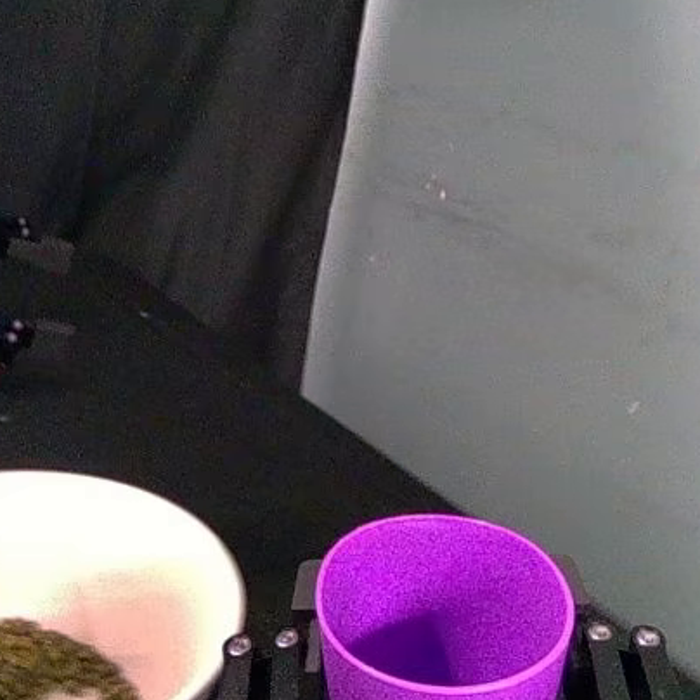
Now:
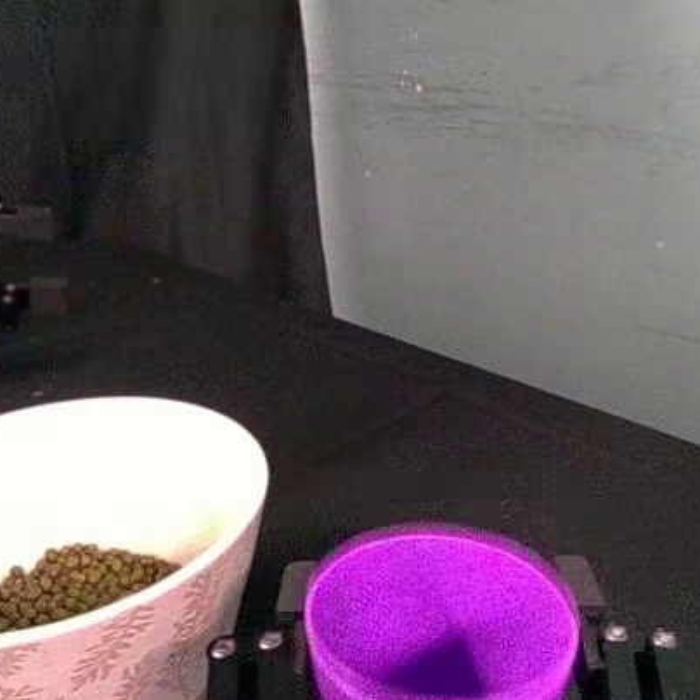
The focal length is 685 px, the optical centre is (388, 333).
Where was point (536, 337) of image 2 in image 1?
[496, 459]
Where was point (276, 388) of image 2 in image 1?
[243, 469]
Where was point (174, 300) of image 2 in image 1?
[158, 342]
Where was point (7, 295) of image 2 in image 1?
[13, 332]
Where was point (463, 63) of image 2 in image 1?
[491, 185]
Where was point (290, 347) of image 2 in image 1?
[264, 425]
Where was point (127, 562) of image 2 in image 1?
[65, 650]
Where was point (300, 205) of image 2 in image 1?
[301, 271]
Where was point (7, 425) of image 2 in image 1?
out of view
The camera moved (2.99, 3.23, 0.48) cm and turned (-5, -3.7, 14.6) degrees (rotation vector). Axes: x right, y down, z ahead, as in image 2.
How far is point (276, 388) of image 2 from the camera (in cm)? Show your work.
Match in image 1: (243, 469)
Lens distortion: small
Corrected for the turn = (243, 469) rotated by (5, 3.7, -14.6) degrees = (320, 433)
Disparity in y = 433 - 388 = 45 px
Pixels from centre = 433 - 333 = 100 px
Depth = (focal length · move down - pixels from centre · move ahead) / disparity = (685 · 3.23 - 100 · 0.48) / 45 = (2212.55 - 48) / 45 = 2164.55 / 45 = 48.1 cm
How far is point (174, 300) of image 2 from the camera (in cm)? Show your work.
Match in image 1: (158, 342)
Lens distortion: small
Corrected for the turn = (158, 342) rotated by (5, 3.7, -14.6) degrees = (208, 334)
Disparity in x = 208 - 174 = 34 px
Pixels from centre = 208 - 388 = -180 px
Depth = (focal length · move right - pixels from centre · move ahead) / disparity = (685 · 2.99 - (-180) · 0.48) / 34 = (2048.15 - (-86.4)) / 34 = 2134.55 / 34 = 62.8 cm
